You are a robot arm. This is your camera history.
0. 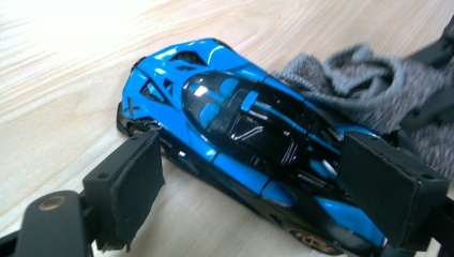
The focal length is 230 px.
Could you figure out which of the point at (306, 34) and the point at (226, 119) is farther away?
The point at (306, 34) sits farther back.

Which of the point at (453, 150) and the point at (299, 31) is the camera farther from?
The point at (299, 31), by depth.

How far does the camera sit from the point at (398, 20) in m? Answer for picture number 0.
Roughly 0.233m.

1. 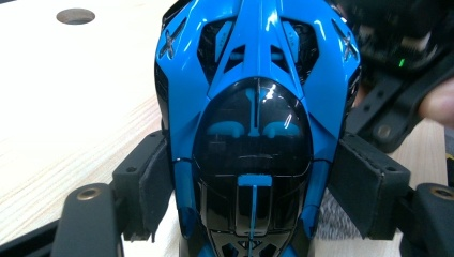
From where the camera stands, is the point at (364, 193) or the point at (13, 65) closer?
Pretty sure it's the point at (364, 193).

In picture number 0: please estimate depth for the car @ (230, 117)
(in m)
0.109m or so.

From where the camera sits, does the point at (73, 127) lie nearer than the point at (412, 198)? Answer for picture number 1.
no

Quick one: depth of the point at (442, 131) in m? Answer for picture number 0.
The camera is 0.124m from the point at (442, 131).

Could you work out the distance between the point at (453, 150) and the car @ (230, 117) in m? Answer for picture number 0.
0.124m

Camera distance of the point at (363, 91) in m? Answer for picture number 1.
About 0.140m from the camera.

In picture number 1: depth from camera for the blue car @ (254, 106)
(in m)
Around 0.072m.

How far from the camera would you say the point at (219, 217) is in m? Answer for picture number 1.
The camera is 0.080m from the point at (219, 217).

